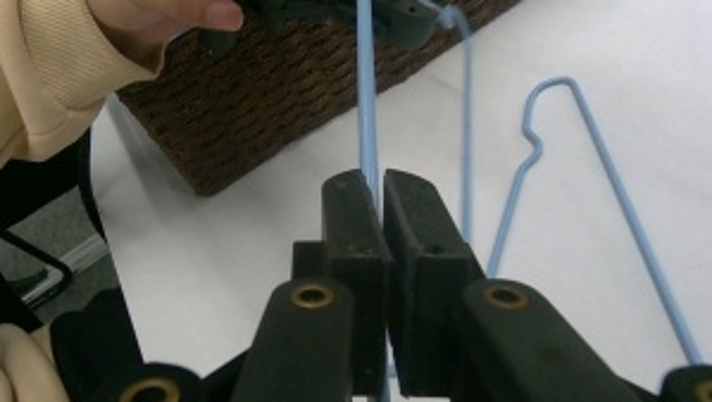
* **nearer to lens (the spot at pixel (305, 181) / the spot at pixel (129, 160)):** The spot at pixel (305, 181)
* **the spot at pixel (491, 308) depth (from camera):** 7.1 cm
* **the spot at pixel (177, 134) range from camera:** 35.4 cm
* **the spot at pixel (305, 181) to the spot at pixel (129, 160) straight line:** 18.7 cm
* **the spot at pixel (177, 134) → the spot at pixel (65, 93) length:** 8.5 cm
